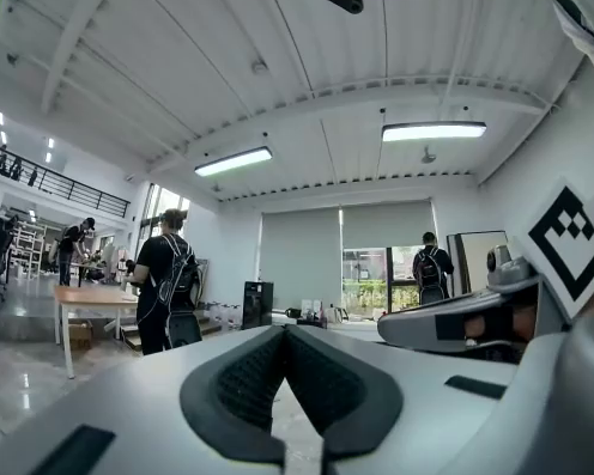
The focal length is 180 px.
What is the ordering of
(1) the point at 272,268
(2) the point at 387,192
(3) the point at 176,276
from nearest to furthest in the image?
(3) the point at 176,276 → (2) the point at 387,192 → (1) the point at 272,268

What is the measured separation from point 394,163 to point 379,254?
168.6cm

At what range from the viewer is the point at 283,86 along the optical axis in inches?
60.06

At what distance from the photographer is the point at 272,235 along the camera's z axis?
4012mm

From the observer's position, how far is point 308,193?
374.5cm

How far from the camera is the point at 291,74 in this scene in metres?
1.394

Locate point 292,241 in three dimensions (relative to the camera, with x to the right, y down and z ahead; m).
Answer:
(-0.089, 0.077, 3.866)

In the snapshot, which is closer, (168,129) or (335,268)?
(168,129)

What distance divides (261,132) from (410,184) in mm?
2847

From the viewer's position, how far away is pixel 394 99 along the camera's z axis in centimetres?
147.1

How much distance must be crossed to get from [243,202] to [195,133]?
2.270 meters

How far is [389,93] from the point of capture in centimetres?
146.8

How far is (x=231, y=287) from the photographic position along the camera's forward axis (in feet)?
12.674

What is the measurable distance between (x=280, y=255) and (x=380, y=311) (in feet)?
7.516

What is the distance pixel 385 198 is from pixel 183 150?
361.4 centimetres

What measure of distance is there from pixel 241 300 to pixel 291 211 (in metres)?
2.285

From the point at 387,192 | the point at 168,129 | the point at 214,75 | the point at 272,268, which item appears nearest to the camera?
the point at 214,75

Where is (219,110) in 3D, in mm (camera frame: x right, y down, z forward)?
(-889, -1501, 1766)

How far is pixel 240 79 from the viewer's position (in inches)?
55.24

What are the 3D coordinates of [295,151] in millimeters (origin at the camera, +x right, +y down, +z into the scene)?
(-18, -1312, 2601)

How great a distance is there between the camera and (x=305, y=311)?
10.167 feet

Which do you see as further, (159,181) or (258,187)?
(258,187)

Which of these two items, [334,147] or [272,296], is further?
[272,296]
